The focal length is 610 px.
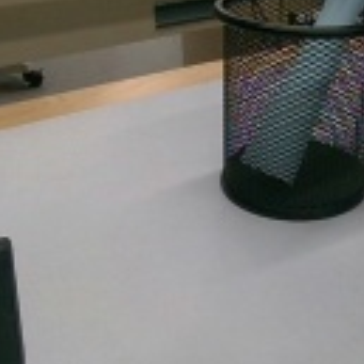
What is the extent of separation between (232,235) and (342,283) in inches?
2.46

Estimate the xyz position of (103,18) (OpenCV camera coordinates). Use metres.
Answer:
(-0.184, -0.387, 1.511)

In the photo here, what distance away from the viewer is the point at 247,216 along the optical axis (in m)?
0.319

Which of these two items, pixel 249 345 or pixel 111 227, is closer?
pixel 249 345

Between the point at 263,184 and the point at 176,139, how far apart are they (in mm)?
105

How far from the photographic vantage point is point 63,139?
1.353 ft

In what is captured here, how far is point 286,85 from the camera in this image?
11.17 inches

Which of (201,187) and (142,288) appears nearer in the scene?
(142,288)

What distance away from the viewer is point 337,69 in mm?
278

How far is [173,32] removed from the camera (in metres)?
1.604

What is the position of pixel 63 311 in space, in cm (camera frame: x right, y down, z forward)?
(-5.0, 5.5, 26.2)

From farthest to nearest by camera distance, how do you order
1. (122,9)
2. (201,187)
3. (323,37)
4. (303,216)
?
(122,9) → (201,187) → (303,216) → (323,37)

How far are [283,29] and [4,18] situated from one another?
1.258m

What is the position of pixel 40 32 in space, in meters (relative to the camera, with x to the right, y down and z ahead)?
(-0.319, -0.340, 1.464)

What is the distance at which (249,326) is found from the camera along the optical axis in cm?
24.6

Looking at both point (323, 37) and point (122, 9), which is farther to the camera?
point (122, 9)

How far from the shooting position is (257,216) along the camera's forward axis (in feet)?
1.044

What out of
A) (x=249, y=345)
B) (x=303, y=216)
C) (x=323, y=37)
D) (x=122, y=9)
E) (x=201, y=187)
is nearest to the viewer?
(x=249, y=345)

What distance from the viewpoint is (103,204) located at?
1.109 feet

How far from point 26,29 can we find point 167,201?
1214mm

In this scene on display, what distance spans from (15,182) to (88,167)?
0.043 m

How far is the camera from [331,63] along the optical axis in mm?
276

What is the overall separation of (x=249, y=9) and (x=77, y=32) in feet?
4.053
